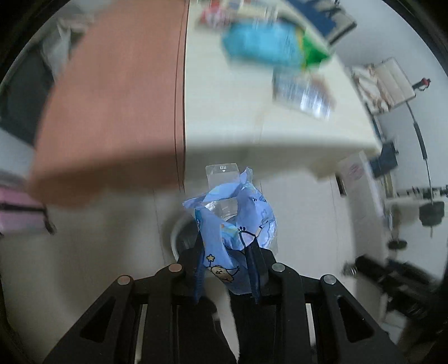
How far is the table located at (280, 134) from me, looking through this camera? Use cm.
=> About 25 centimeters
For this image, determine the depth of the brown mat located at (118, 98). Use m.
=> About 0.20 meters
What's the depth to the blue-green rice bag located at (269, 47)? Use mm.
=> About 235 millimeters
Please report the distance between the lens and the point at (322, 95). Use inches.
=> About 12 inches
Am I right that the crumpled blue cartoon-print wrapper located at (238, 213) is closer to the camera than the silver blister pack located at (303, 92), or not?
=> Yes
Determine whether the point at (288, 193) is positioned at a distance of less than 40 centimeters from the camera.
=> No
